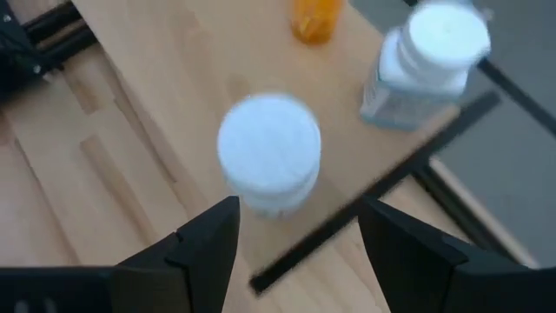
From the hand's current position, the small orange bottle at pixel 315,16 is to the right.
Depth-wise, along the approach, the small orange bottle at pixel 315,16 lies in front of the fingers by 13.8 centimeters.
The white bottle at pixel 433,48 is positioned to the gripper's right.
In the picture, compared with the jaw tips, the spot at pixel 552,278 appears lower.
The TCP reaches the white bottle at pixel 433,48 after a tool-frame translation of 6.9 centimeters to the right, 5.8 centimeters up and 5.7 centimeters forward.
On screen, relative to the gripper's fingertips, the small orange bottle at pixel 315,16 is higher.
